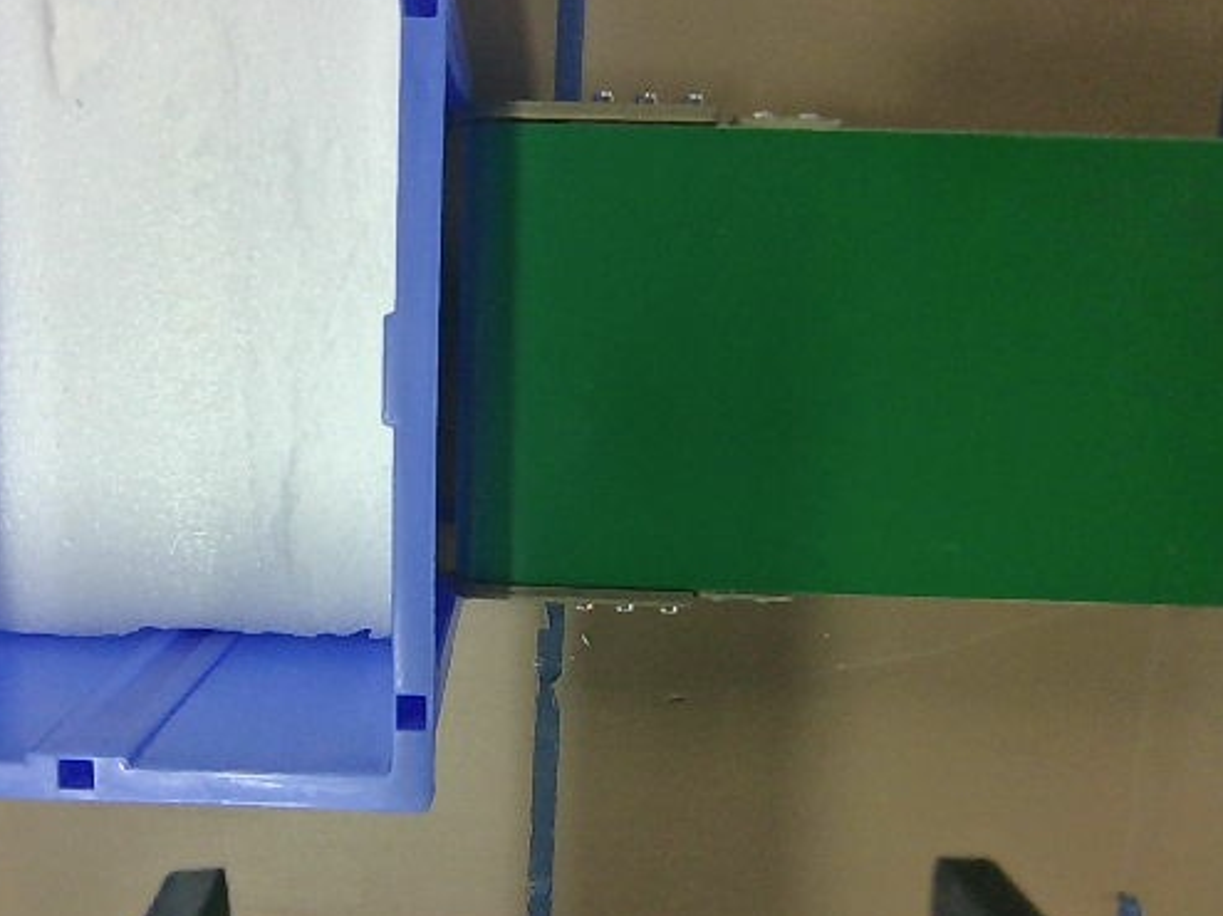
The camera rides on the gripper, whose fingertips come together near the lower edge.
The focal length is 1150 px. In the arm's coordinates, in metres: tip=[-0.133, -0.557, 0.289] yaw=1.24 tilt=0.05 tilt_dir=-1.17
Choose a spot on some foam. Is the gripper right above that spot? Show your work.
Foam: pixel (174, 73)
Where the gripper would land: (546, 564)
Offset right in the image ≈ -0.126 m
Offset up in the image ≈ 0.164 m
Image right, in the arm's axes = (cos(yaw), sin(yaw)) = (cos(1.24), sin(1.24)) = (0.325, 0.946)
Image up, in the arm's axes = (-sin(yaw), cos(yaw)) = (-0.946, 0.325)
Move = offset right * image right + offset up * image up = -0.126 * (0.325, 0.946) + 0.164 * (-0.946, 0.325) = (-0.196, -0.066) m
New position = tip + move = (-0.133, -0.557) + (-0.196, -0.066) = (-0.329, -0.623) m
Distance to move = sqrt((-0.196)^2 + (-0.066)^2) = 0.207 m
Lined up (within 0.02 m)? 0.207 >= 0.02, so no
